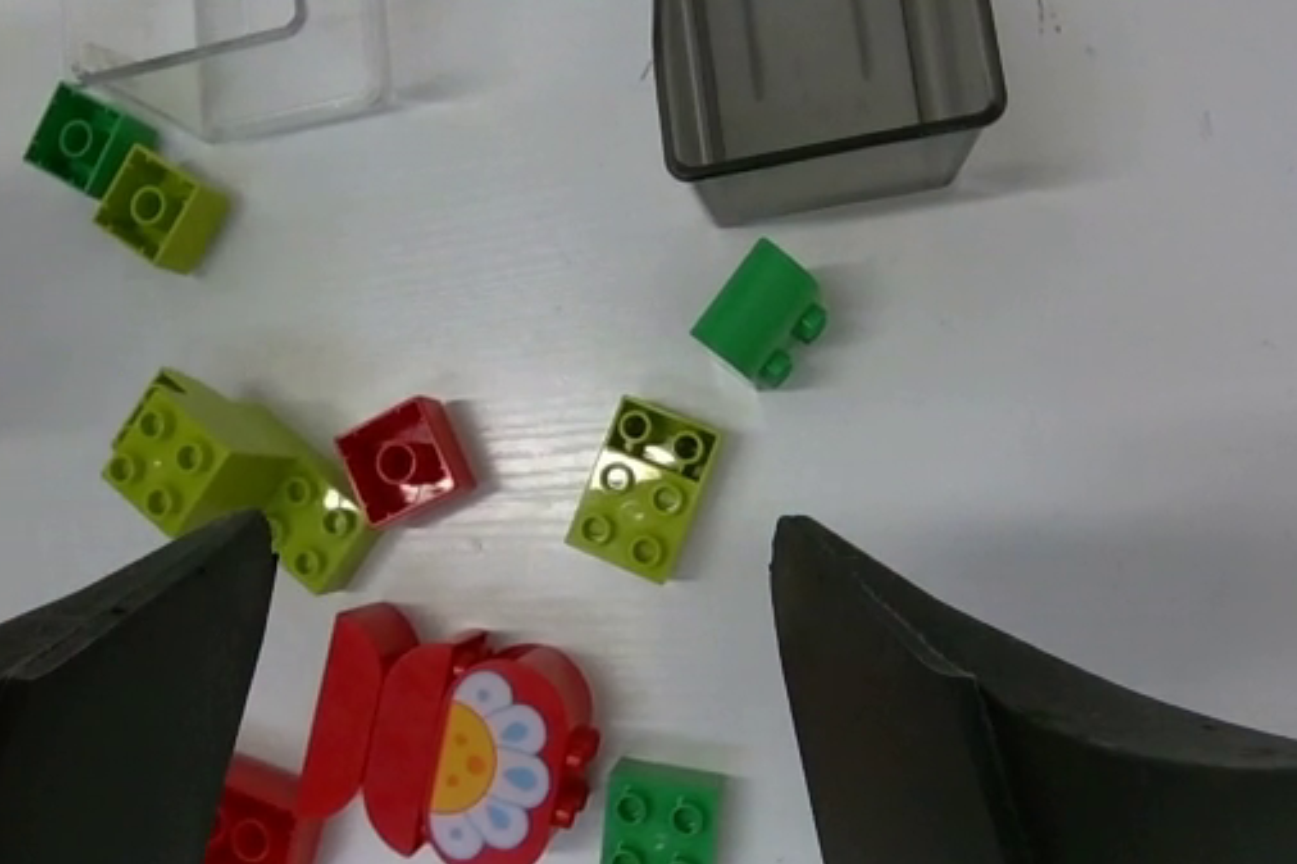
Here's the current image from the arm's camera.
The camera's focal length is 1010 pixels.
**For a two-finger grasp, how wide is the flower?**
3.2 centimetres.

**In the real world, how wide is the green brick @ (654,462)?**
3.1 centimetres.

**What would the flower measure tip to tip?**
4.9 centimetres.

**Roughly how long would you say the green brick @ (654,462) is?**
4.7 centimetres.

**How far is the green brick @ (654,462) from where the picture was taken?**
29.2 centimetres.

**Where along the depth axis is the flower, counting from the camera?**
28.4 centimetres.

